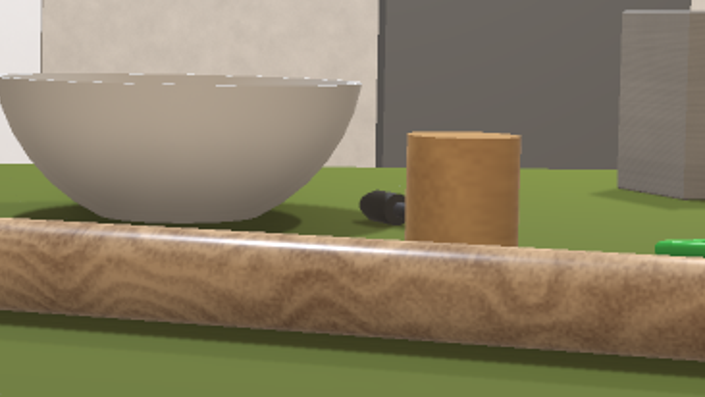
nearest to cam (the hammer @ [199, 278]|the bowl @ [176, 139]): the hammer
estimated 3D distance, the cylinder @ [463, 187] to the hammer @ [199, 278]: 15 centimeters
the surface at [20, 99] distance from the bowl @ [176, 139]: 7 centimeters
d(the surface at [347, 303], the surface at [41, 205]): 35 centimeters
depth of the cylinder @ [463, 187]: 54 centimeters
deeper of the surface at [199, 195] and the surface at [432, 274]: the surface at [199, 195]
